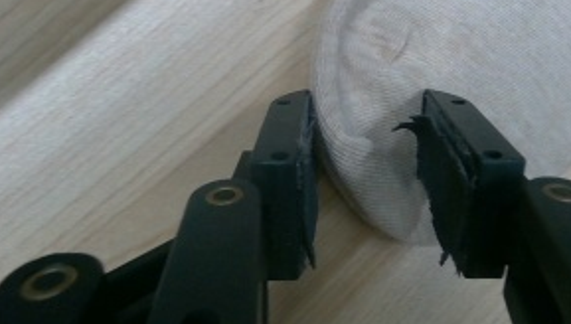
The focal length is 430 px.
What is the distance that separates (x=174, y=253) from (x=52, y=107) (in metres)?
0.065

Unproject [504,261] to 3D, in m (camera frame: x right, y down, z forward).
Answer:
(0.040, 0.018, 0.076)

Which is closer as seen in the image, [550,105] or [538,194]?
[538,194]

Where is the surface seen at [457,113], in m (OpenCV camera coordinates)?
(0.035, -0.010, 0.084)

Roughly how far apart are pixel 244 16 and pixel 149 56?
2.6 centimetres

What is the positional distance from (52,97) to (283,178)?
0.068 m

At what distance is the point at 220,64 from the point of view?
110 millimetres

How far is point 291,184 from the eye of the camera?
0.241 ft

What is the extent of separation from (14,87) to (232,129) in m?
0.052

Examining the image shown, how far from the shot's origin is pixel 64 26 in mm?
108

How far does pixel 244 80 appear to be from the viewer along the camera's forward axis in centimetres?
11.0

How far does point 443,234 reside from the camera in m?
0.083

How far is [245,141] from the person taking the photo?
0.109 meters

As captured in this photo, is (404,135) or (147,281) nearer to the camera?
(147,281)

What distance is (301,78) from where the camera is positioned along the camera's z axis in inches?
4.19

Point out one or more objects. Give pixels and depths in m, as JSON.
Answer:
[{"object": "sock", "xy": [510, 26], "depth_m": 0.098}]

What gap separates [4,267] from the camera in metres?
0.106
